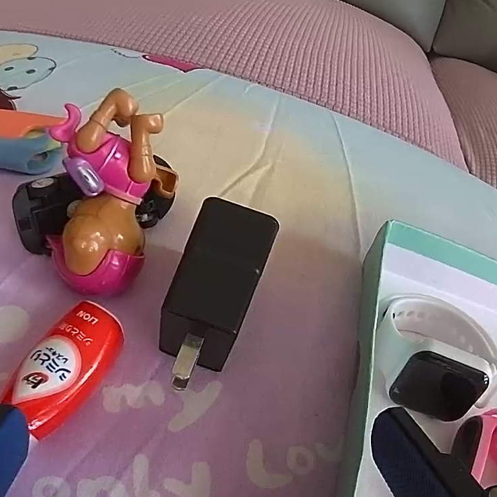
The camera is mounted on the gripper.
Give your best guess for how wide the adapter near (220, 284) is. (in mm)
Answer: around 27mm
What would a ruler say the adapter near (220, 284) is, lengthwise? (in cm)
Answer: around 6.9cm
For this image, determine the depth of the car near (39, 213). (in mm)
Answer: around 163mm
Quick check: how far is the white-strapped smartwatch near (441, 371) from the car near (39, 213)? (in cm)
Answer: around 17.1cm
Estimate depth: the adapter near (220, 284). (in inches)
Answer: around 5.3in
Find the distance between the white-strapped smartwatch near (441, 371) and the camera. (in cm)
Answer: around 12.9cm
